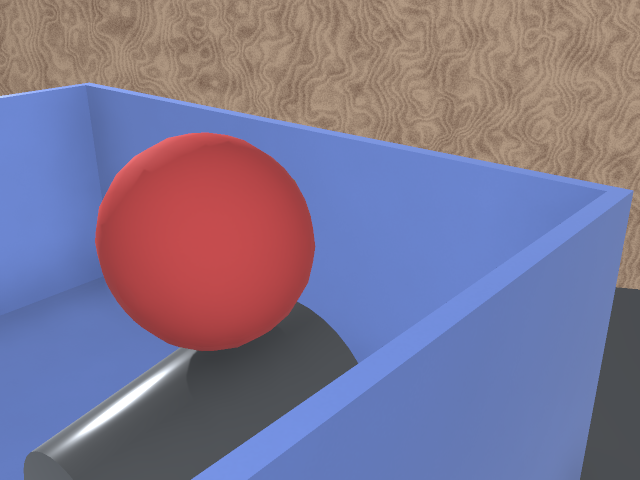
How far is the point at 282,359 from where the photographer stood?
0.675ft

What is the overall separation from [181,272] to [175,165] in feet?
0.094

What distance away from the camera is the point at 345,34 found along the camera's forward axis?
67.6 centimetres

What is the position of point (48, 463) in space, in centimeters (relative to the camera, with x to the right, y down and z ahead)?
(-7.2, 5.9, 17.5)

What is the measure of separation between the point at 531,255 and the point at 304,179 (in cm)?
14.0

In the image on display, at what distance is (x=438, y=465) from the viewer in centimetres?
13.9

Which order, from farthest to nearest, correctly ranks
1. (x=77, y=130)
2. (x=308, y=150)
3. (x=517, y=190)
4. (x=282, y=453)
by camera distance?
(x=77, y=130) → (x=308, y=150) → (x=517, y=190) → (x=282, y=453)

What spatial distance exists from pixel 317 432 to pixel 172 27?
0.686 meters

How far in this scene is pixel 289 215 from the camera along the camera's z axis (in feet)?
0.598

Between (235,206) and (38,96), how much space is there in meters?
0.234

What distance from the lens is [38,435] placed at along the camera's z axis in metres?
0.276

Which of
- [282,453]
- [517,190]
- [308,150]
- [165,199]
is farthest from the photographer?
[308,150]

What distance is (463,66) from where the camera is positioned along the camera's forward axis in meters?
0.661

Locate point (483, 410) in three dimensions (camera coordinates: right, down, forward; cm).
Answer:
(3.7, 3.9, 15.1)

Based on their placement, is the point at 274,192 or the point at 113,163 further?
the point at 113,163

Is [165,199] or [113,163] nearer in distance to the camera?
[165,199]

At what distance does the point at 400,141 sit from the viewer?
2.312 feet

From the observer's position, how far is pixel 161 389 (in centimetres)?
19.2

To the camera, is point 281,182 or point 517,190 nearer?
point 281,182

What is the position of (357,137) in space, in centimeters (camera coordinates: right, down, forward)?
(1.5, -4.0, 26.0)

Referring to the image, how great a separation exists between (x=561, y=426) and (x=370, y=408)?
11.9 centimetres

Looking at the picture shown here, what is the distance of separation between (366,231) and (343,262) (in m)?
0.021

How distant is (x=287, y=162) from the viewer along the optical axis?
28.5 cm
